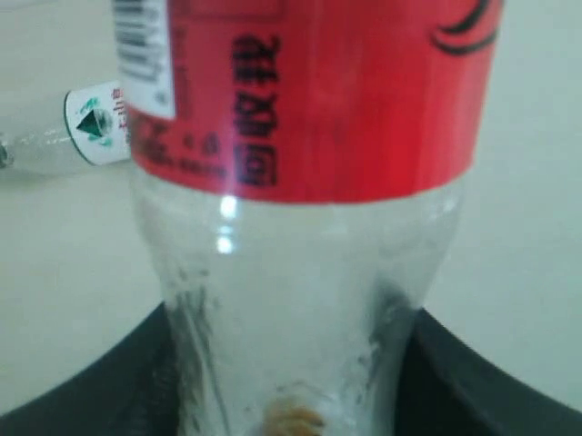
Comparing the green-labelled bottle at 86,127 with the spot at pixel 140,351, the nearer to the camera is the spot at pixel 140,351.
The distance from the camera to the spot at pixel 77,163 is 0.369 meters.
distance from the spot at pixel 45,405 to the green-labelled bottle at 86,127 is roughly 0.303 meters
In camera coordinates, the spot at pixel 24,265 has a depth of 0.365 meters.
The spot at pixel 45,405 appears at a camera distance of 0.066 meters.
